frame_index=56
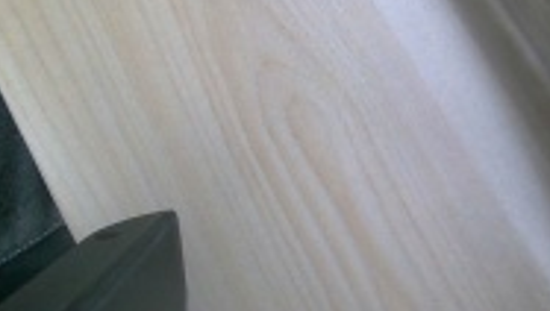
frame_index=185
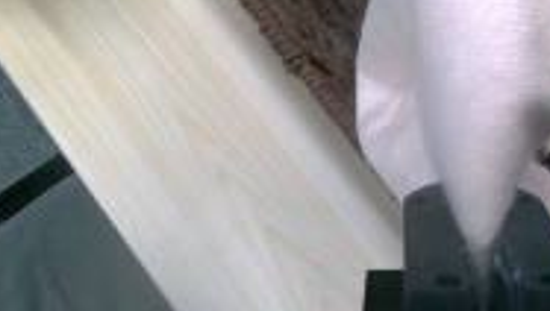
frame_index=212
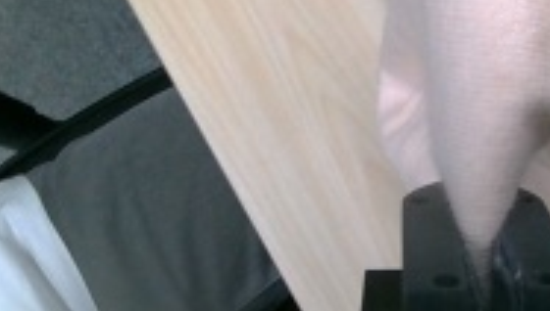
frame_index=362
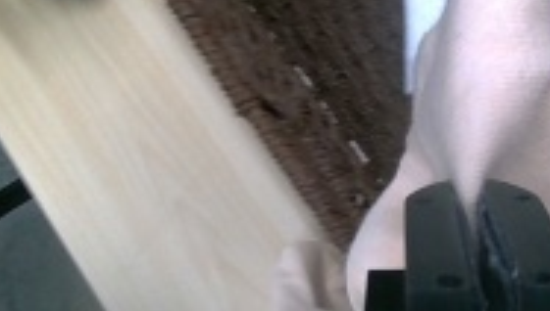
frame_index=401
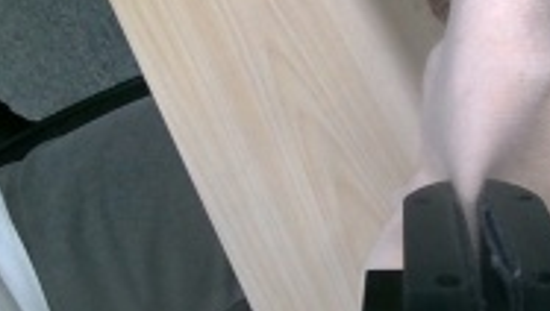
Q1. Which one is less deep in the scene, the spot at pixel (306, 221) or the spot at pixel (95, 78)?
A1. the spot at pixel (306, 221)

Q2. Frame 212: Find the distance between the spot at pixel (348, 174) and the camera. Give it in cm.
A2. 33.2cm

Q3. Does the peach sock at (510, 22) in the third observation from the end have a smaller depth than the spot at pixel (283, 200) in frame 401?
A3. yes

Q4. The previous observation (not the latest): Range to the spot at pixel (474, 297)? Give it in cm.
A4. 7.6cm

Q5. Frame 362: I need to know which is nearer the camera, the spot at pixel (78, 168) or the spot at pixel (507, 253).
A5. the spot at pixel (507, 253)

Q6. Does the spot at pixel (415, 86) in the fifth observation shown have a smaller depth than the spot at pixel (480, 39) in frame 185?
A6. no

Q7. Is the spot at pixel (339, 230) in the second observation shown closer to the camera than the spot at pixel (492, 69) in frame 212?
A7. no

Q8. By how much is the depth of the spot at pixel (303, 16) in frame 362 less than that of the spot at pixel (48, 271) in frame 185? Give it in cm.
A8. 13.2cm

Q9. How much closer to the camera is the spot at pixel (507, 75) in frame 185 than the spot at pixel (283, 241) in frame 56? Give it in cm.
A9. 9.8cm

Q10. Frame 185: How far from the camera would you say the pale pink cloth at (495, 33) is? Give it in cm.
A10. 8.1cm

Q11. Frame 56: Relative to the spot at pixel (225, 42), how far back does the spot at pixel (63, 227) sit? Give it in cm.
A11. 15.6cm

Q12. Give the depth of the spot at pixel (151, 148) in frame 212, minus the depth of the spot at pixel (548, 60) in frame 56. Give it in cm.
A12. 31.3cm

